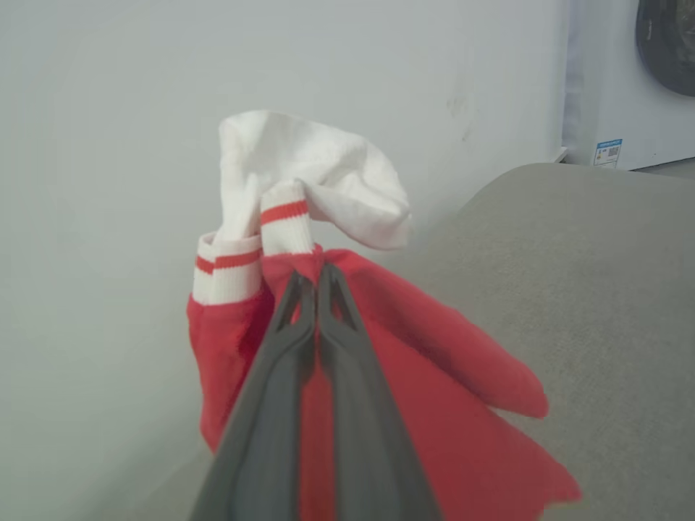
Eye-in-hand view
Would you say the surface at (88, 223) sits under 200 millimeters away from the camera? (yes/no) No
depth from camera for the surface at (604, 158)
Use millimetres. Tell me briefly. Maybe 1094 millimeters.
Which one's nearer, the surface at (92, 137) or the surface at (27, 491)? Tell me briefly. The surface at (92, 137), by the look of it.
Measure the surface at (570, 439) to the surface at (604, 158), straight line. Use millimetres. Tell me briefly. Best guess: 1097 millimeters.
